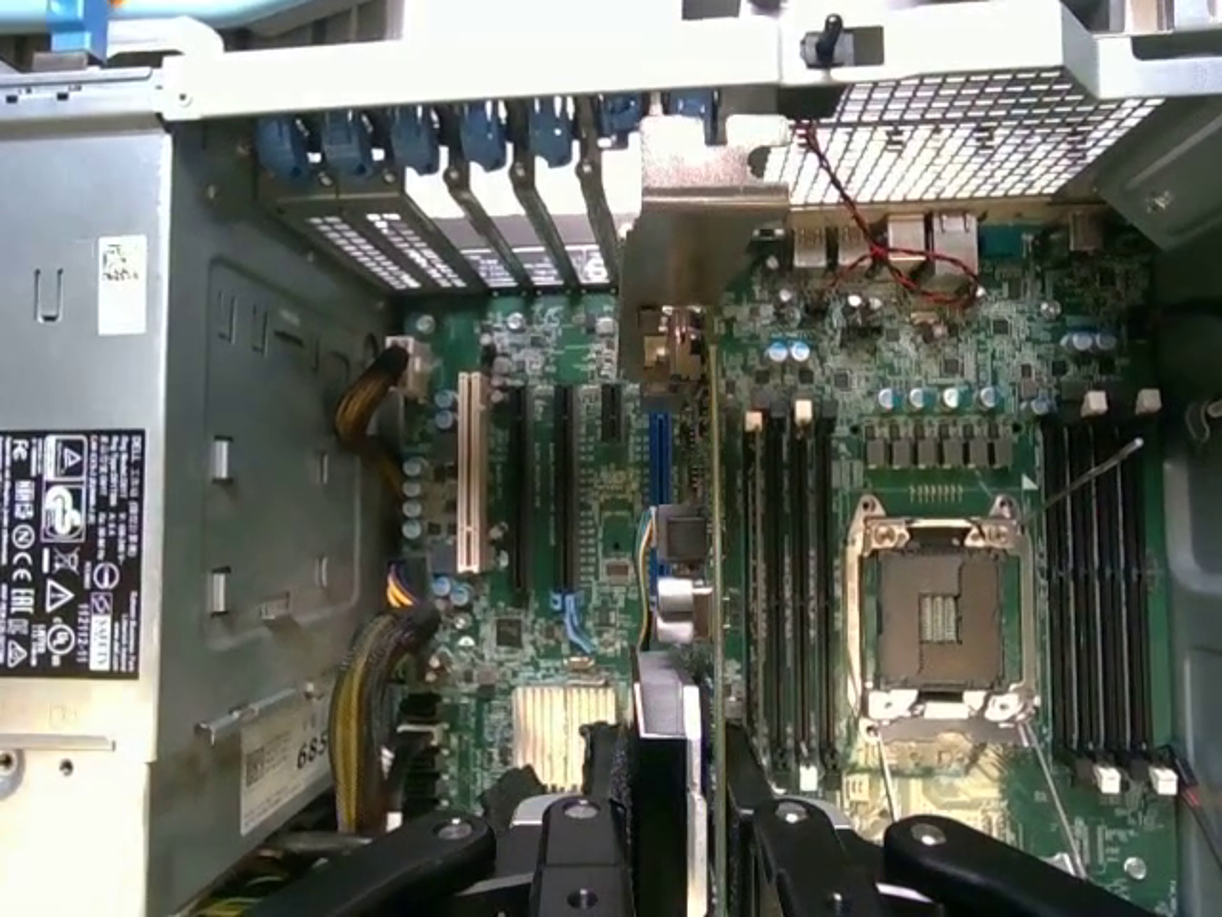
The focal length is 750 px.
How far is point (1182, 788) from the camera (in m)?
0.29
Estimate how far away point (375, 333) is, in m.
0.33
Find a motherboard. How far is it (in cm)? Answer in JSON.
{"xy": [944, 616], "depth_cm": 31.2}
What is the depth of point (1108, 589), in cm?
30.2
